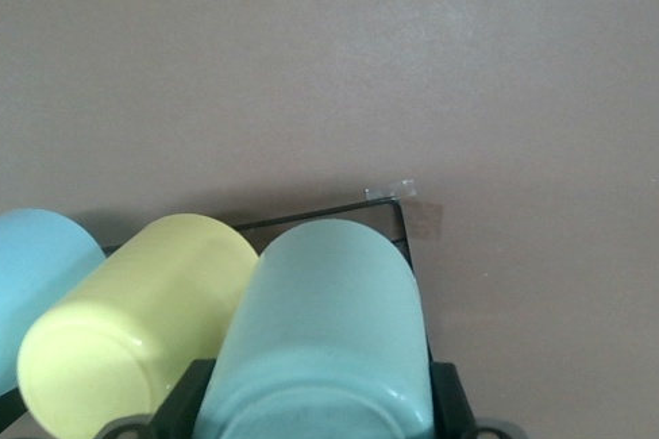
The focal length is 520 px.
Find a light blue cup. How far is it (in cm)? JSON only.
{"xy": [313, 424], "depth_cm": 11.2}
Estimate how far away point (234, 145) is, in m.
0.318
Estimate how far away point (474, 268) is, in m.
0.331
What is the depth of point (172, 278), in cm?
19.6
